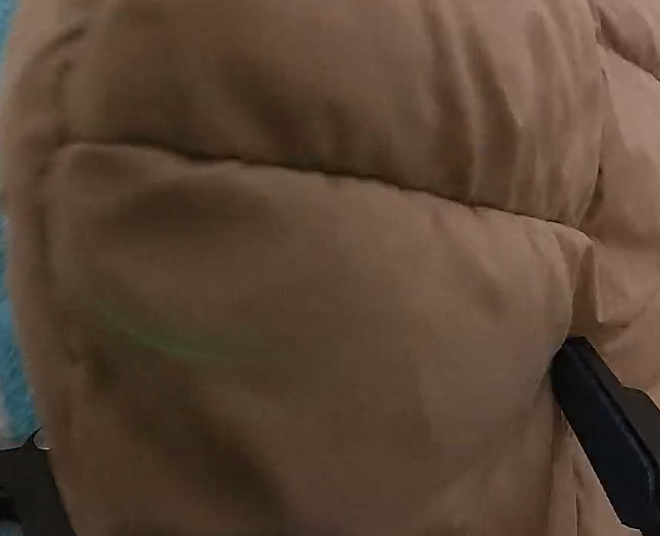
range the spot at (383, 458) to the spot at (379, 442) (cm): 0.3
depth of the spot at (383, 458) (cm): 7.0
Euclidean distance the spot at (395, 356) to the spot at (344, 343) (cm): 0.8
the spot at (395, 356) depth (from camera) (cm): 6.7
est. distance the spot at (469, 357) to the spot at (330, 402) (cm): 2.5
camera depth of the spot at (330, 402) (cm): 6.5
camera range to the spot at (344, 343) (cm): 6.4
